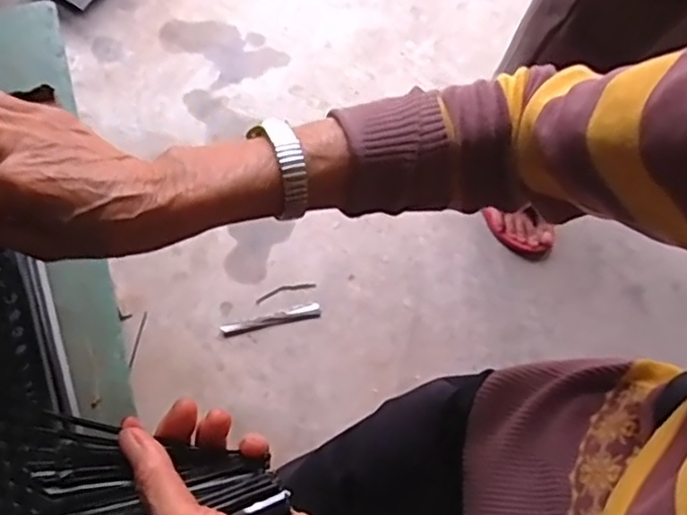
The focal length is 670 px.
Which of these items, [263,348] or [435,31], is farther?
[435,31]

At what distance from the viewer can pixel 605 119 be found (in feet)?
1.095

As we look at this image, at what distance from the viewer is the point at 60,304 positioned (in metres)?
0.474

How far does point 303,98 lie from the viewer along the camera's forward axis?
51.47 inches

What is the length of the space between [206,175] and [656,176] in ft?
0.735

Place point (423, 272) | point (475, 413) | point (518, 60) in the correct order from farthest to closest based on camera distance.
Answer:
point (423, 272) → point (518, 60) → point (475, 413)

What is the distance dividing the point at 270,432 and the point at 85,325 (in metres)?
0.586

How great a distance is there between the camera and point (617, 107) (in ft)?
1.076

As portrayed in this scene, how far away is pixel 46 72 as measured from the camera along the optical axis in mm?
565

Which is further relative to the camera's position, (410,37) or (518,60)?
(410,37)

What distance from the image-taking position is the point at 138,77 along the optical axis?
133.4 centimetres

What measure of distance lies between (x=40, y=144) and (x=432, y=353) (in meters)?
0.868

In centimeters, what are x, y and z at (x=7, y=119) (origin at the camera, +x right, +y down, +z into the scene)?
(-17.9, -7.3, 35.0)

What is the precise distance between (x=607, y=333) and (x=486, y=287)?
22.2 cm

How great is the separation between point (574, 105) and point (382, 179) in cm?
10.7

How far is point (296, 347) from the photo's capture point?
1.119 metres

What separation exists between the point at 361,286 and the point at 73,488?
93.6 centimetres

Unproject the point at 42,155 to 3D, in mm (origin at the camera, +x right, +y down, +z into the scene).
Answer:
(-154, -52, 335)

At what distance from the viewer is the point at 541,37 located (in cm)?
101.6

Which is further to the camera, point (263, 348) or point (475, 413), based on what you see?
point (263, 348)

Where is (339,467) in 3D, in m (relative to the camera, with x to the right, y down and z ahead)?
(-0.003, 0.155, 0.487)

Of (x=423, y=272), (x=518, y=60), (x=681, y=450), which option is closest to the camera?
(x=681, y=450)

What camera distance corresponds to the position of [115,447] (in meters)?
0.320
